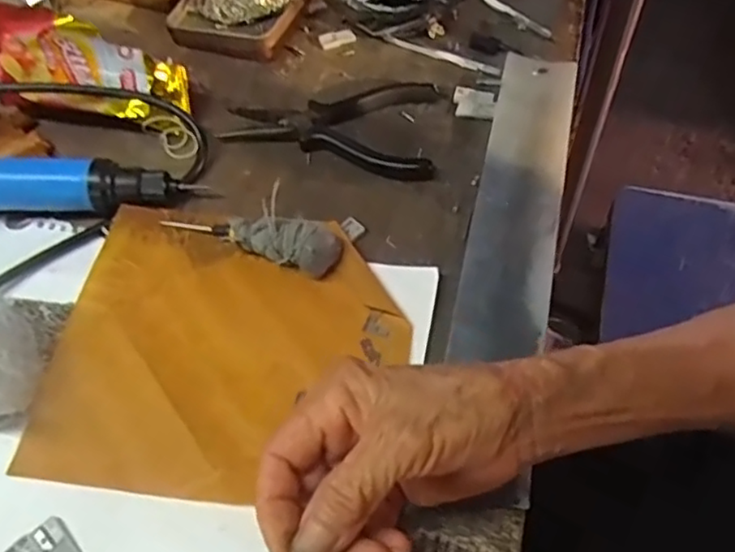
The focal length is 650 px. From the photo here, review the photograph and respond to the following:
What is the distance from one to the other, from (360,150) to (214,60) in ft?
0.567

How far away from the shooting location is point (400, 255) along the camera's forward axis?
40.1 cm

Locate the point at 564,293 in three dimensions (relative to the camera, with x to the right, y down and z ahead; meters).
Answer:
(0.331, 0.029, 1.099)

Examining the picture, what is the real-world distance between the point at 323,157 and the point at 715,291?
0.773 metres

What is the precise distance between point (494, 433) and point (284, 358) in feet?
0.510

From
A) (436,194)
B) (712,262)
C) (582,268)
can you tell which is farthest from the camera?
(582,268)

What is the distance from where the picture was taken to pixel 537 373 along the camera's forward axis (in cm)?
26.0

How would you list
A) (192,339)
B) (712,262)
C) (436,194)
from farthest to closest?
(712,262)
(436,194)
(192,339)

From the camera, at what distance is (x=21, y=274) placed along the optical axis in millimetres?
417

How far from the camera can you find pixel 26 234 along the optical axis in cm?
43.3

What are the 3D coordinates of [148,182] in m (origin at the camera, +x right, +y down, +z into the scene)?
(-0.142, -0.061, 0.423)

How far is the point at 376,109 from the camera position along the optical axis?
47.7 cm

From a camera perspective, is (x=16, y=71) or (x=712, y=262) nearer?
(x=16, y=71)

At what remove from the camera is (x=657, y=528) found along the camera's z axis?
0.524 m

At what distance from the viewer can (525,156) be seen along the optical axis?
0.436 m

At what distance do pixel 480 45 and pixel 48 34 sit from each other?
0.315m

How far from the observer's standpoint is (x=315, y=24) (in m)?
0.562

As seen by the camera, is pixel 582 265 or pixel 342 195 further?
pixel 582 265

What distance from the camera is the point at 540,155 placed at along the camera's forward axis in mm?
436

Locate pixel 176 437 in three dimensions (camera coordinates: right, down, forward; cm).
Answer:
(-9.9, 8.4, 33.9)

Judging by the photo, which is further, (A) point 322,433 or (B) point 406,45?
(B) point 406,45

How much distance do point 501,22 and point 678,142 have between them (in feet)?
3.215

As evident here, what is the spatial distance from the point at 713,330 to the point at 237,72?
1.286ft
